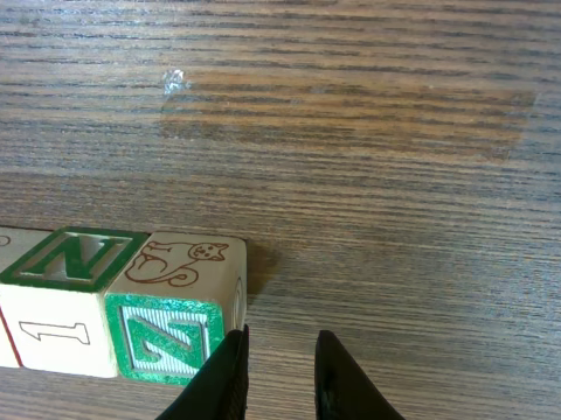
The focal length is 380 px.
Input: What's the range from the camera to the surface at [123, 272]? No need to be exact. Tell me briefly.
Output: I'd estimate 10 cm.
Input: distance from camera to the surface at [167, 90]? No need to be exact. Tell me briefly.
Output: About 10 cm from the camera.
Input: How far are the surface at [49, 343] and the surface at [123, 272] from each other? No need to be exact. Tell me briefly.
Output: Around 3 cm, point to point.
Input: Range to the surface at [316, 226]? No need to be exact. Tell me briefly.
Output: About 11 cm.
